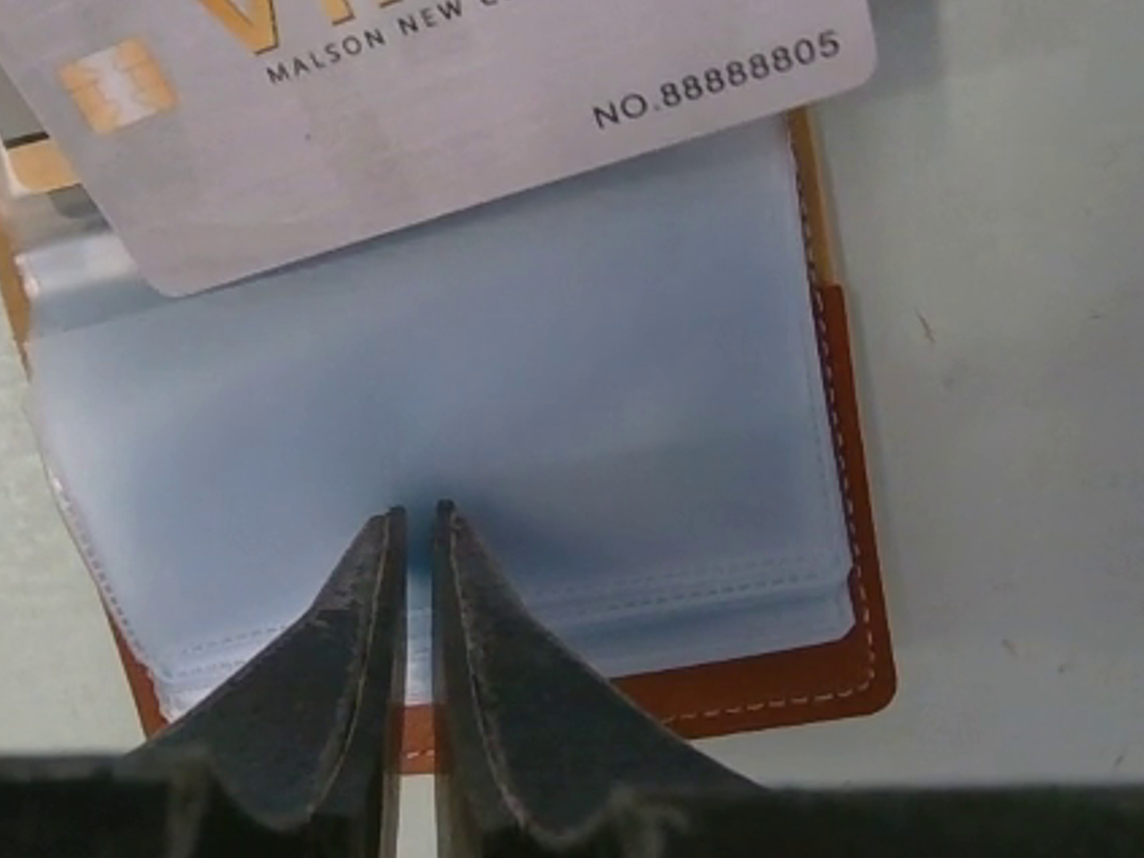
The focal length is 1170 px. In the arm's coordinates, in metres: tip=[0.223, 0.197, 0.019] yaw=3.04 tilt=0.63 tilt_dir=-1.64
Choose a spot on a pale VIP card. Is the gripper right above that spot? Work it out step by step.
Pale VIP card: at (327, 41)
Spot straight below the gripper: (418, 509)
Gap right in the image ~ -0.009 m
Gap up in the image ~ 0.059 m
Image right, in the arm's axes = (cos(yaw), sin(yaw)) = (cos(3.04), sin(3.04)) = (-0.995, 0.101)
Image up, in the arm's axes = (-sin(yaw), cos(yaw)) = (-0.101, -0.995)
Move = gap right * image right + gap up * image up = -0.009 * (-0.995, 0.101) + 0.059 * (-0.101, -0.995) = (0.003, -0.060) m
New position = tip + move = (0.223, 0.197) + (0.003, -0.060) = (0.226, 0.137) m
Length of the move = sqrt(0.003**2 + (-0.060)**2) = 0.060 m
Lined up (within 0.02 m)? 0.060 >= 0.02, so no
